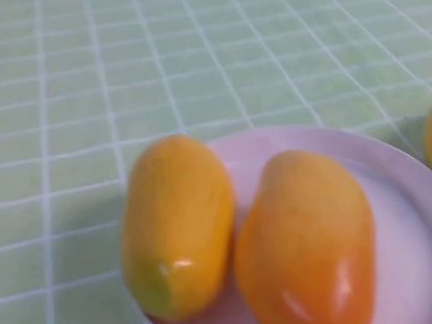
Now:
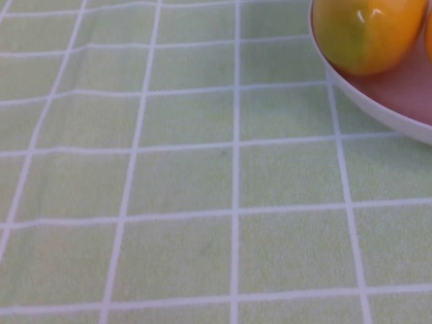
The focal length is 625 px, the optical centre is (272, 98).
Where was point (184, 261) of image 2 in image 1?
out of view
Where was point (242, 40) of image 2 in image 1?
[55, 287]
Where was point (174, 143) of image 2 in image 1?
out of view
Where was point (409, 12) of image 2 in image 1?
[215, 252]
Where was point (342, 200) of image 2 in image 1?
out of view
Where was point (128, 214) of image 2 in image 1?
out of view
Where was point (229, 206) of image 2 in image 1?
out of view
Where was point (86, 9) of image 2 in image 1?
out of view
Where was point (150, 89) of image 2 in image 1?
out of view
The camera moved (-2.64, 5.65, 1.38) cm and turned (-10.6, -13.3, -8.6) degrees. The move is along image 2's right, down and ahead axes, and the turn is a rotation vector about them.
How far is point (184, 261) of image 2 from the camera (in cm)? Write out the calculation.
Same point in image 1: out of view, so can't triangulate
Estimated depth ≈ 25.1 cm
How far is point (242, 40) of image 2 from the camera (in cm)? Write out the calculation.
Same point in image 1: (55, 287)
Lens distortion: small
Corrected for the turn = (55, 287) rotated by (10.6, 13.3, 8.6) degrees = (197, 139)
Shift in y = 139 − 40 = 99 px
Pixels from centre = 139 − 98 = 41 px
Depth = (focal length × move down − pixels from centre × move ahead) / shift = (625 × 5.65 − 41 × 1.38) / 99 = (3531.25 − 56.58) / 99 = 3474.67 / 99 = 35.1 cm
